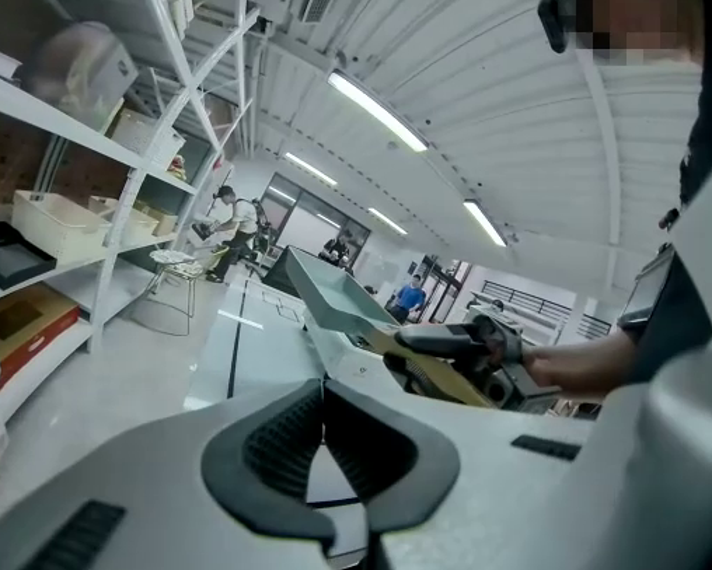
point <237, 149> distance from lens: 3766 mm
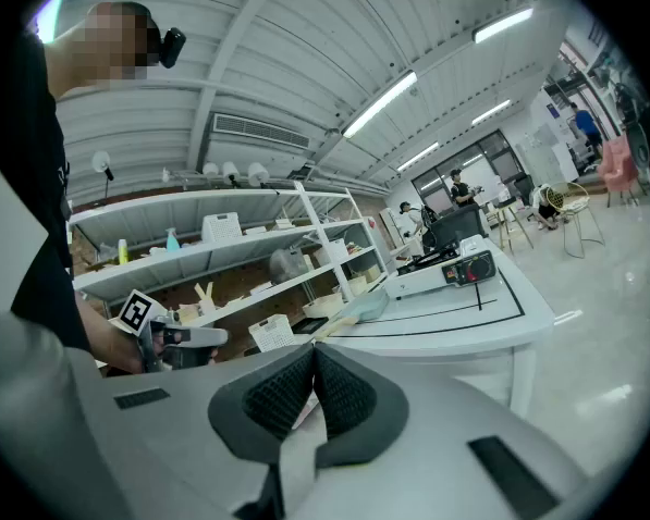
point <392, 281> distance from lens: 521 mm
